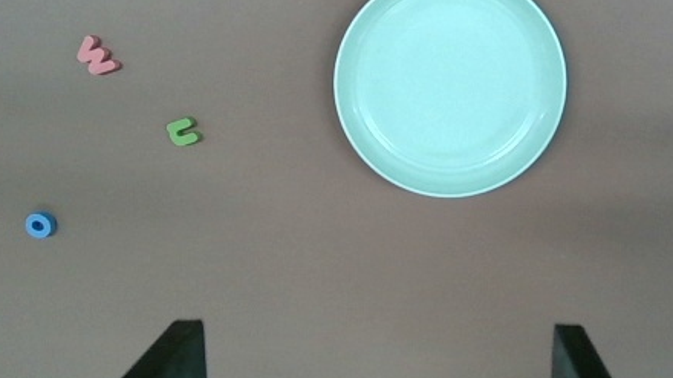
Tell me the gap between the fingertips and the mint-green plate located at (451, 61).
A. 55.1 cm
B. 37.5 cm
B
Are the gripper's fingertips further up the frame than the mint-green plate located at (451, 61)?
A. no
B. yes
A
